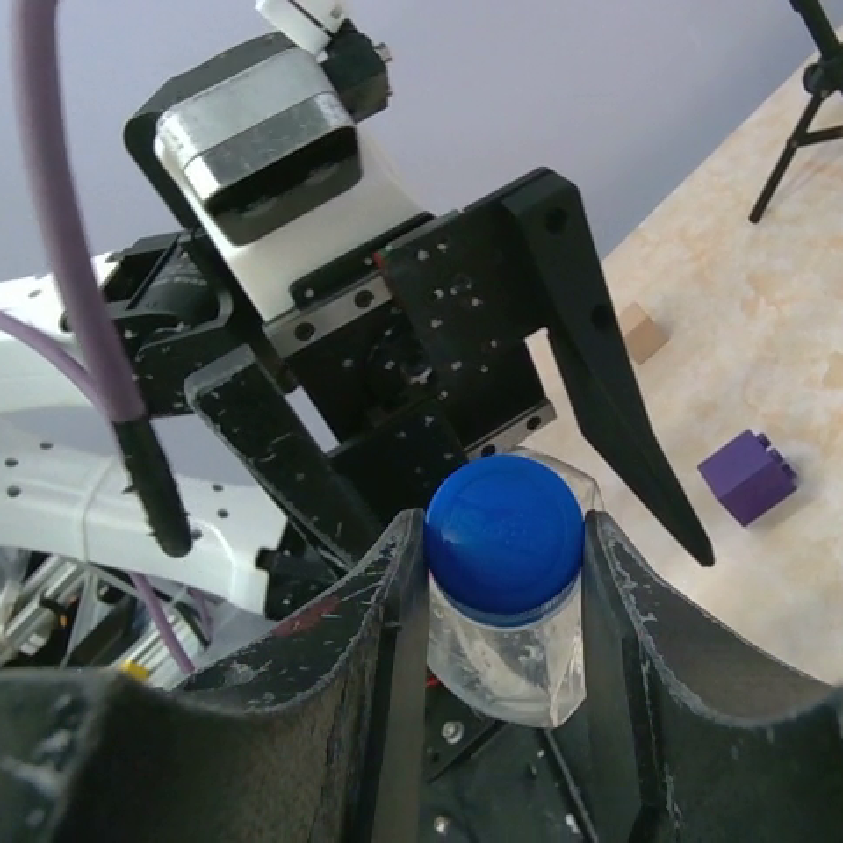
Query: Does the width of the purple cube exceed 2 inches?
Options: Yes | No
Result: No
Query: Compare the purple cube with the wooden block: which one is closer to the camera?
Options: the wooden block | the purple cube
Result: the purple cube
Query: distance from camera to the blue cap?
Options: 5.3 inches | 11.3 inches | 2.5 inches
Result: 5.3 inches
